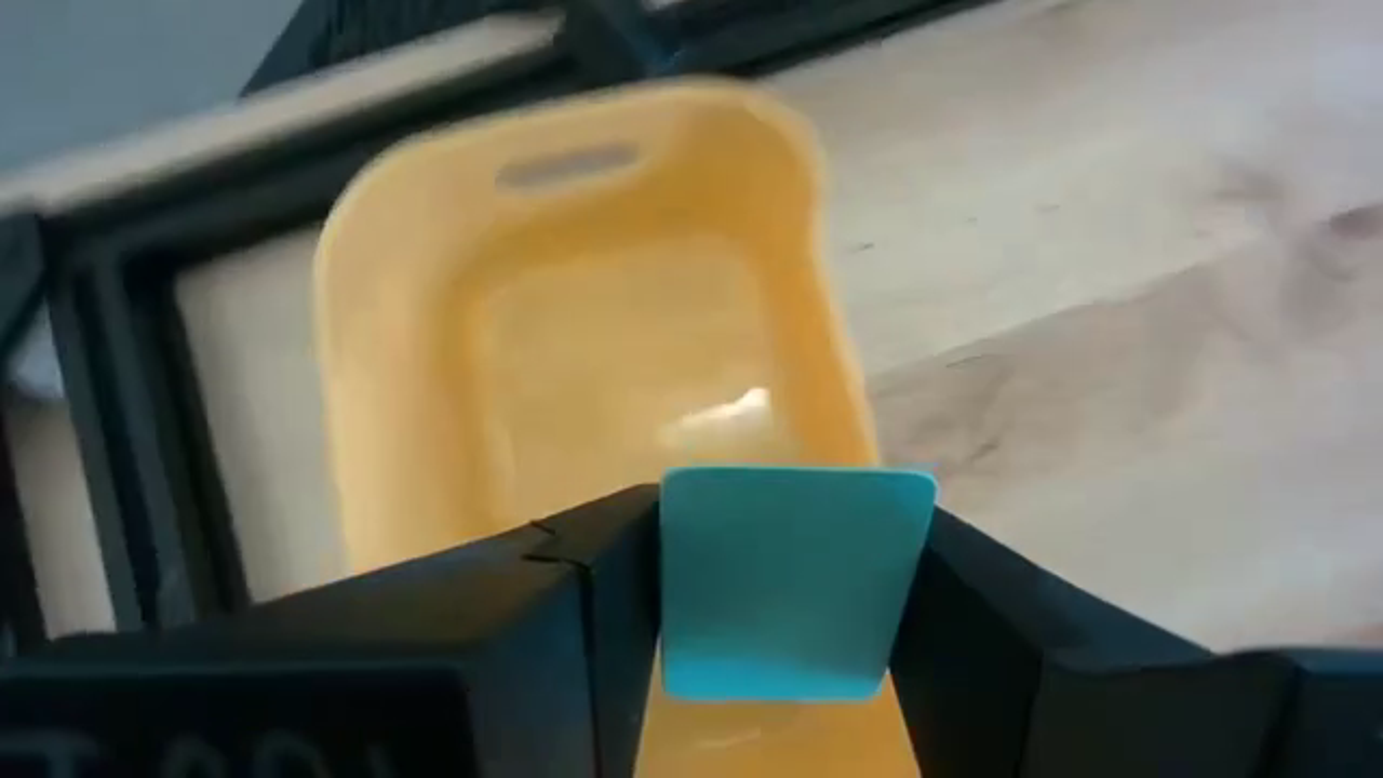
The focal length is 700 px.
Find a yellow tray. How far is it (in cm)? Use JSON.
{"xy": [578, 331], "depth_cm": 19.0}
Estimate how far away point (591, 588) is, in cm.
6.5
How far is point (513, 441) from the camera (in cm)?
18.7
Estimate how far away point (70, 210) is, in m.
0.182
